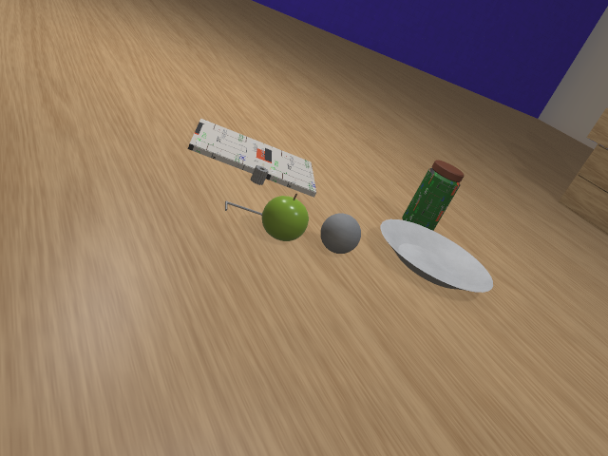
Question: Which is the more distant of the surface at (x=153, y=357) and the jar at pixel (x=433, y=195)?
Answer: jar at pixel (x=433, y=195)

Question: How far off is the plate at pixel (x=435, y=256) from whoever took this picture in millimeters? A rough figure will do. Leave out the unit.
Answer: 914

Question: Which has the larger distance to the camera, the surface at (x=230, y=128) or the gear at pixel (x=259, y=175)?
Answer: surface at (x=230, y=128)

Question: Let me know the depth of the book at pixel (x=252, y=155). (in millimeters) A rough figure will do. Leave out the unit.
Answer: 956

